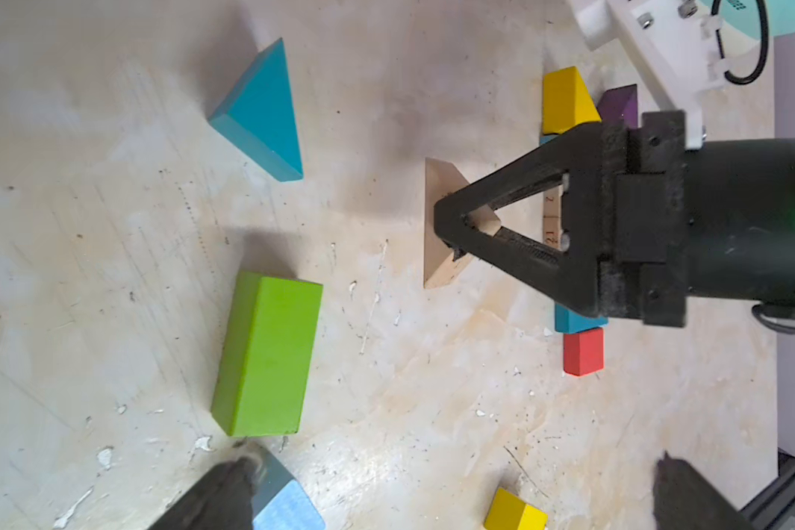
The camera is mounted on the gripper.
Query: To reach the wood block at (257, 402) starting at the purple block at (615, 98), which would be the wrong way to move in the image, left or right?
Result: right
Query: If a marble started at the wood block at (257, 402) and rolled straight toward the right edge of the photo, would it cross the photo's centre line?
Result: yes
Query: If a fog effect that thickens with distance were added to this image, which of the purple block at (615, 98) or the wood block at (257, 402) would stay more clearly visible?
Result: the wood block
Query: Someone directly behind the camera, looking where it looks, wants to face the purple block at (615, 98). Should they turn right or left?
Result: right
